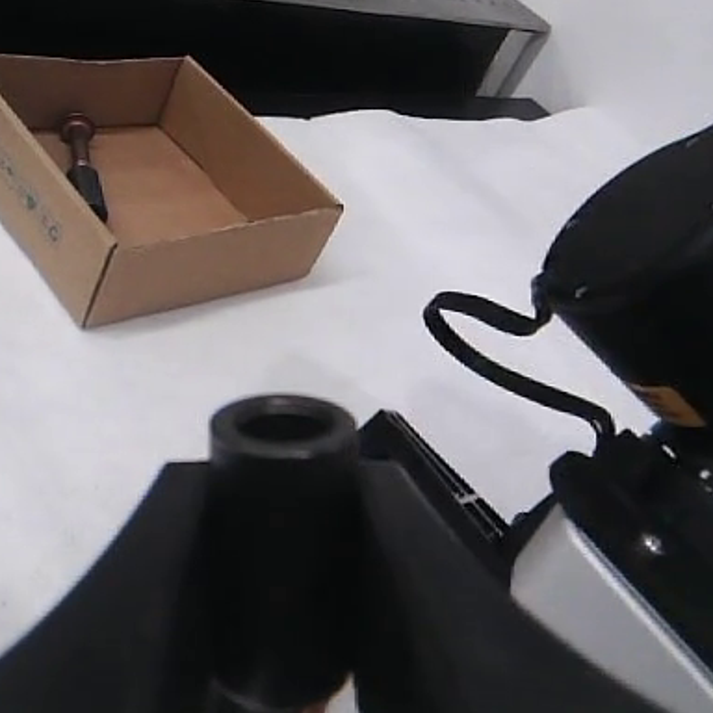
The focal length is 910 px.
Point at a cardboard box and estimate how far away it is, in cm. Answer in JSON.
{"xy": [160, 110], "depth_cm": 55.5}
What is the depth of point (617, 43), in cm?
86.7
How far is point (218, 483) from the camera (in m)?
0.105
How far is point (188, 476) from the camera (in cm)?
10.9
